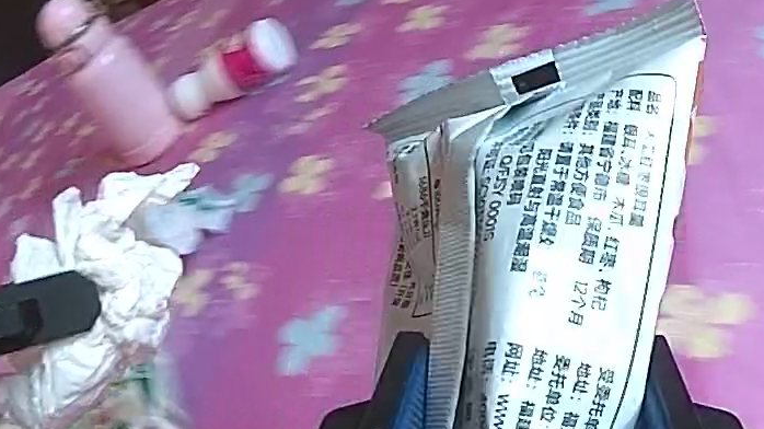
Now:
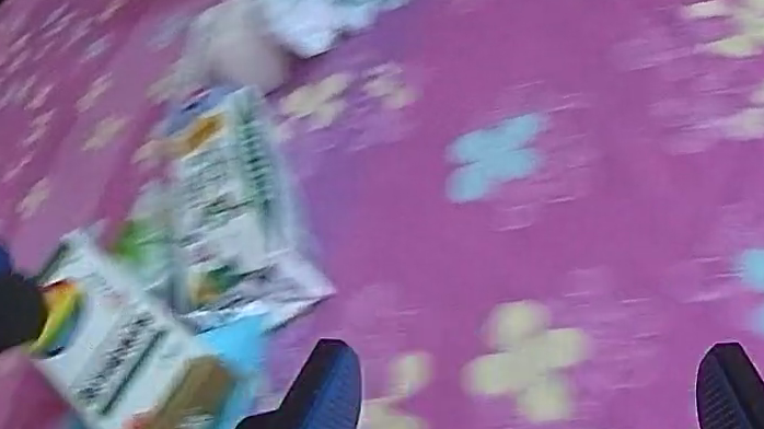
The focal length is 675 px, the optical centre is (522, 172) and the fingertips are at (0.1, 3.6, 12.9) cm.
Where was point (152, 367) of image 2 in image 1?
out of view
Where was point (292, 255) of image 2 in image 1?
[168, 418]
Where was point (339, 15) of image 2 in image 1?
[201, 221]
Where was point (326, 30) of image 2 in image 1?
[192, 234]
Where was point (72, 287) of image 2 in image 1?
out of view
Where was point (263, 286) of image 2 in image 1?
out of view
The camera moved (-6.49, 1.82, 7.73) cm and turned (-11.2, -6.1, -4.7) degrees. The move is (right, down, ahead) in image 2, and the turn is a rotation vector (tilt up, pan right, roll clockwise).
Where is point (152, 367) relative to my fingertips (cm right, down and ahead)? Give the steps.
Match in image 1: out of view, so can't triangulate
Estimated depth ≈ 19.4 cm
Right of the camera ≈ -12.3 cm
Down from the camera ≈ 6.5 cm
Offset = (right, down, depth) - fingertips = (-12.3, 6.5, 19.4) - (0.1, 3.6, 12.9) = (-12.4, 2.9, 6.5) cm
Would closing now pinch that exact spot? no
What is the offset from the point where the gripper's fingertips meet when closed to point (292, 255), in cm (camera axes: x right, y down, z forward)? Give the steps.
Match in image 1: (168, 418)
Lens distortion: too large to triangulate
Estimated depth ≈ 23.9 cm
Right of the camera ≈ -8.5 cm
Down from the camera ≈ 3.1 cm
Offset = (right, down, depth) - fingertips = (-8.5, 3.1, 23.9) - (0.1, 3.6, 12.9) = (-8.6, -0.5, 11.0) cm
Would closing now pinch that exact spot? no
